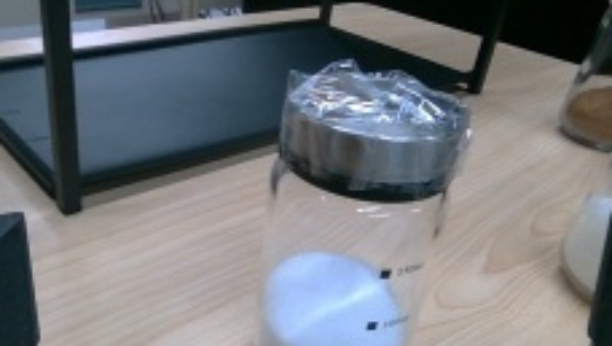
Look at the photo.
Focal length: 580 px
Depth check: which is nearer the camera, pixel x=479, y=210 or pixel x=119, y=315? Pixel x=119, y=315
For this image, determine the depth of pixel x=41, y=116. Around 38.7 cm
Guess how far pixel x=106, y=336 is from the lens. Around 23.6 cm
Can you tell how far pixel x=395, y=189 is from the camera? Around 18.0 cm
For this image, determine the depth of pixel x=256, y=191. Around 36.4 cm
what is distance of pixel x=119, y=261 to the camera Around 28.2 cm
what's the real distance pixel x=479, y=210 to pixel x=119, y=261 Around 22.7 cm
